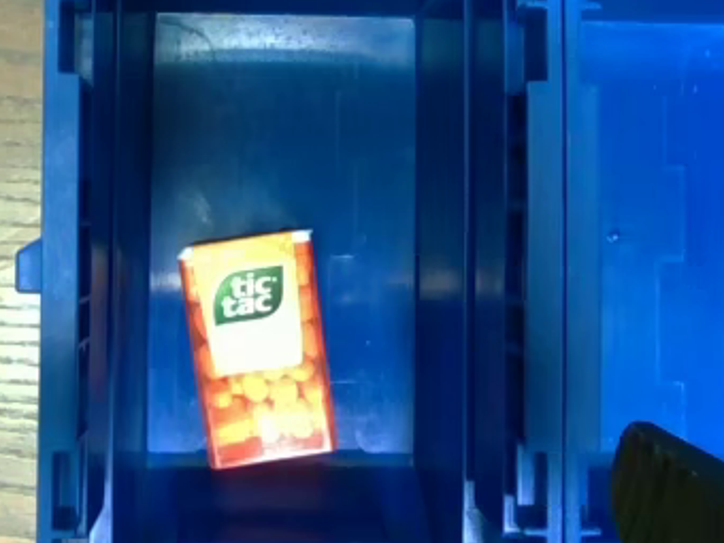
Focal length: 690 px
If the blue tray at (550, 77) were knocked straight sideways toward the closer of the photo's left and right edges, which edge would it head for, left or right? right
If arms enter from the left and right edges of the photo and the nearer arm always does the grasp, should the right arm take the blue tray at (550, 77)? yes
